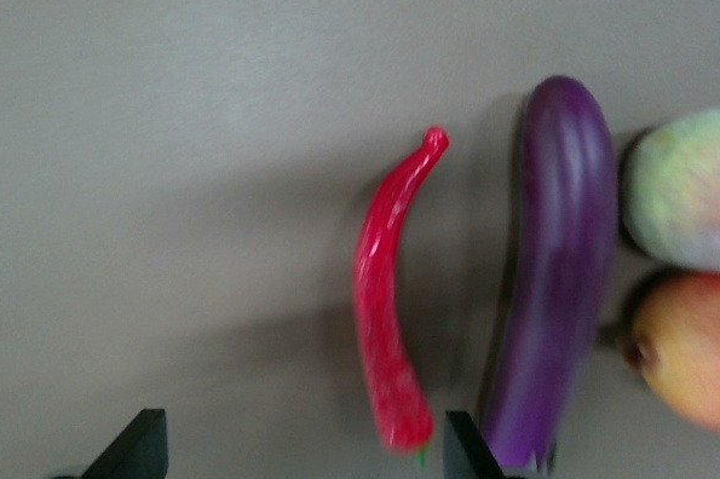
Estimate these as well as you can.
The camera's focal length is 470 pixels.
What two moves in the plane at right angles to the fingers would put the TCP in line with the apple seen at 684,351?
16.6cm right / 1.0cm up
Which sits nearest the claw tips: the pepper seen at 391,299 or the eggplant seen at 557,275?
the pepper
how far forward along the tool axis is the apple seen at 684,351 relative to the finger tips
~4.6cm
